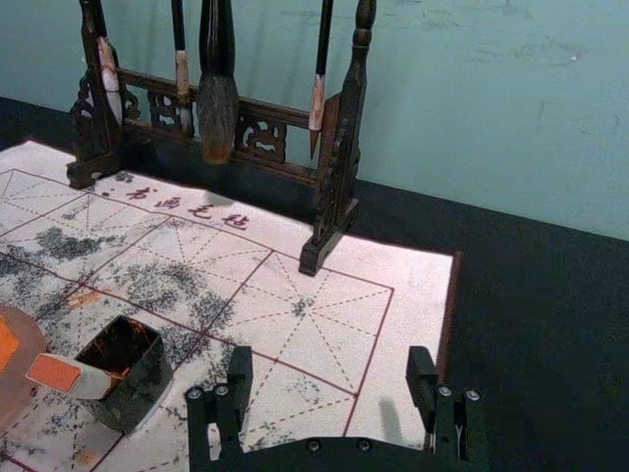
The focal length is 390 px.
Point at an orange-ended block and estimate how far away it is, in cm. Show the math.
Location: (49, 371)
Opposite edges: (32, 365), (74, 381)
Size in the image = sqrt((74 - 32)^2 + (381 - 365)^2) = 45 px
Actual size: about 1.5 cm
Distance = focal length * actual size / size in the image = 390 * 1.5 / 45 = 13.0 cm
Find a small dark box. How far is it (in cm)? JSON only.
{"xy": [128, 348], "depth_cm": 20.4}
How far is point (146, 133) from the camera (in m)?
0.366
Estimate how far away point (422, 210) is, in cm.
39.5
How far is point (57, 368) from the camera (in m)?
0.138
